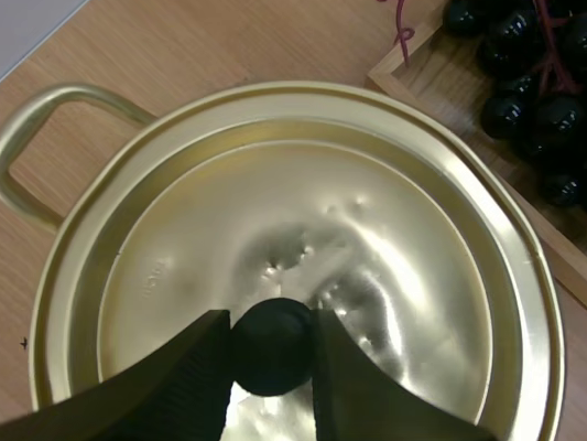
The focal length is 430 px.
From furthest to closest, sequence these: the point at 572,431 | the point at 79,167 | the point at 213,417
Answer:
the point at 79,167 > the point at 572,431 > the point at 213,417

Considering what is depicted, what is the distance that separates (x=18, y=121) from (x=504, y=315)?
0.16 m

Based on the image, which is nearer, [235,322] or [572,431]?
[235,322]

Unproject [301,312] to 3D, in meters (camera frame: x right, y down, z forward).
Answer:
(0.002, 0.027, 0.127)

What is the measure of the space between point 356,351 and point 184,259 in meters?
0.07

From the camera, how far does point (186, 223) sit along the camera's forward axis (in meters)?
0.15

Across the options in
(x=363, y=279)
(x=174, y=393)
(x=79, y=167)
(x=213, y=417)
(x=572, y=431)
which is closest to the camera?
(x=174, y=393)

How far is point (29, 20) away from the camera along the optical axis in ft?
0.79

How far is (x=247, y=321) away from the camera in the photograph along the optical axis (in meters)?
0.12

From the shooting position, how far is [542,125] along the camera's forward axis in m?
0.16

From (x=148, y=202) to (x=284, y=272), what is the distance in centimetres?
5.4

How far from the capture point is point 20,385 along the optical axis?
220 millimetres

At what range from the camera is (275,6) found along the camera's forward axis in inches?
9.09

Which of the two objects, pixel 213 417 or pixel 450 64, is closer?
pixel 213 417

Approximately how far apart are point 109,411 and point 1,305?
0.20 m

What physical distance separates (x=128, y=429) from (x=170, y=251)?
86 millimetres

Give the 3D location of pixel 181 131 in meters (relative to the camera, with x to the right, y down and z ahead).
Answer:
(-0.038, -0.030, 0.147)

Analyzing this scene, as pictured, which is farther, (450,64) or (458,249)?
(450,64)

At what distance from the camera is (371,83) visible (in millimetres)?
200

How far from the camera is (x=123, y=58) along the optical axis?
23.5 cm

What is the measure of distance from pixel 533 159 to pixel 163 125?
153mm

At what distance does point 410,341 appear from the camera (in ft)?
0.44

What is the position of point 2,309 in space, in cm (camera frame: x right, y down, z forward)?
(-14.8, 4.5, 22.5)
